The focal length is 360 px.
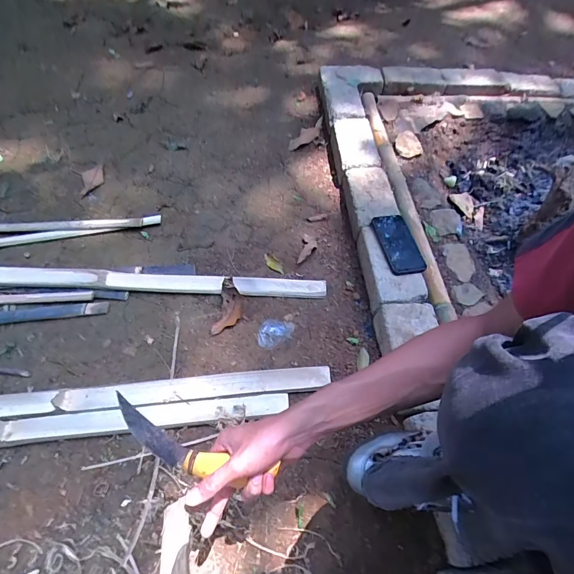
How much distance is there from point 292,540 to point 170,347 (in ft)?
1.339

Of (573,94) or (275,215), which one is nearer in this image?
(275,215)

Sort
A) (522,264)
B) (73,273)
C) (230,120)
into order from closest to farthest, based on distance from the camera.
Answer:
(522,264)
(73,273)
(230,120)

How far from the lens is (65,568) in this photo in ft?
1.706

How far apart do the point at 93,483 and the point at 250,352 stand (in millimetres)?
340

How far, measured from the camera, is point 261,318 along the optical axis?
77.0cm

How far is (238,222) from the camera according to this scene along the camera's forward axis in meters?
0.917

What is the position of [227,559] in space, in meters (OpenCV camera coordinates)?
(-0.088, 0.405, 0.531)

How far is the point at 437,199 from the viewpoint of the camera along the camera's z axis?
3.138 feet

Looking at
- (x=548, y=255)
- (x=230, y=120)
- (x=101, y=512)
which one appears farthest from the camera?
(x=230, y=120)

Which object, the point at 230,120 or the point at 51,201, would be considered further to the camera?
the point at 230,120

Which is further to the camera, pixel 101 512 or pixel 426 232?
pixel 426 232

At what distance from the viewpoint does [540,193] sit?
3.553 ft

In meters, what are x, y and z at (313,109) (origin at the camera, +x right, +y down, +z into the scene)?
(0.091, -0.616, 1.237)

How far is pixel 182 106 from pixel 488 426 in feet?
4.241

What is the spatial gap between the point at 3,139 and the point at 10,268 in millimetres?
585

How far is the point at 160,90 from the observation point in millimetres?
1259

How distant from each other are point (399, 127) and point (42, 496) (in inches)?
48.25

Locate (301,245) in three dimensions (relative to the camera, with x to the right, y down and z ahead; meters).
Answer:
(0.035, -0.103, 0.891)

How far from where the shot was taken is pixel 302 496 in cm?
58.4

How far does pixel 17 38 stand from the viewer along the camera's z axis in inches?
51.63

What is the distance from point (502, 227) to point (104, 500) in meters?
1.176

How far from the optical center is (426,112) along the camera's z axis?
1137 mm
